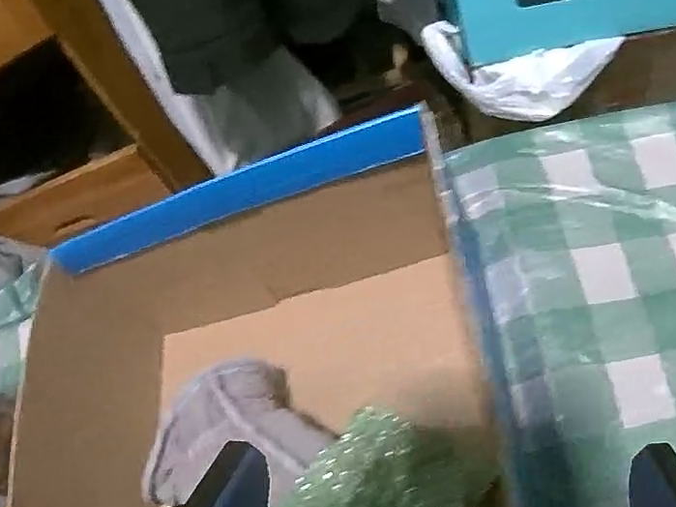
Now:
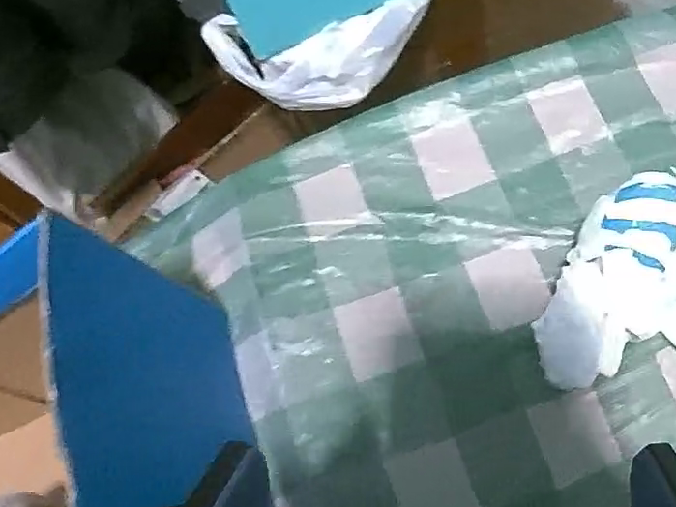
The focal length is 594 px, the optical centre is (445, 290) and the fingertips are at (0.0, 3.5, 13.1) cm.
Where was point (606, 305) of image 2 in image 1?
out of view
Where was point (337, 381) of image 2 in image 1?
[572, 301]
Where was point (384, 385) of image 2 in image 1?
[608, 310]
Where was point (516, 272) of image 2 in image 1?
out of view
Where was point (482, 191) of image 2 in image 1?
out of view
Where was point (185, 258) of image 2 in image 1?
[454, 191]
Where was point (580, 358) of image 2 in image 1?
out of view
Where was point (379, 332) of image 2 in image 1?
[605, 272]
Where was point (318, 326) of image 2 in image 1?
[559, 260]
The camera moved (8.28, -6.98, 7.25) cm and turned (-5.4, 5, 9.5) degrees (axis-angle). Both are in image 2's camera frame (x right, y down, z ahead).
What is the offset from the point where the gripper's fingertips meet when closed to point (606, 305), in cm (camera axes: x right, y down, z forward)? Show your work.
Match in image 1: out of view, so can't triangulate
Depth ≈ 21.0 cm
Right of the camera ≈ 5.9 cm
Down from the camera ≈ 0.5 cm
Offset = (right, down, depth) − fingertips = (5.9, 0.5, 21.0) − (0.0, 3.5, 13.1) = (5.9, -3.0, 7.9) cm
Would the fingertips close on that exact spot? no
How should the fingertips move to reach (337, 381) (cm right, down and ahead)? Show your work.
Match in image 1: (572, 301)
Lens distortion: small
With the camera's turn undone = (572, 301) rotated by (5.4, -5, -9.5) degrees = (515, 229)
Parallax in x = 515 − 337 = 178 px
Pixels from centre = 515 − 445 = 70 px
Depth = (focal length × move right − pixels from centre × move ahead) ÷ parallax = (594 × 8.28 − 70 × 7.25) ÷ 178 = (4918.32 − 507.5) ÷ 178 = 4410.82 ÷ 178 = 24.8 cm
Right of the camera = (x − centre x) × depth ÷ focal length = (337 − 445) × 24.8 ÷ 594 = -4.5 cm
Down from the camera = (y − centre y) × depth ÷ focal length = (381 − 290) × 24.8 ÷ 594 = 3.8 cm
Offset = (right, down, depth) − fingertips = (-4.5, 3.8, 24.8) − (0.0, 3.5, 13.1) = (-4.5, 0.3, 11.7) cm
Would the fingertips close on that exact spot? no
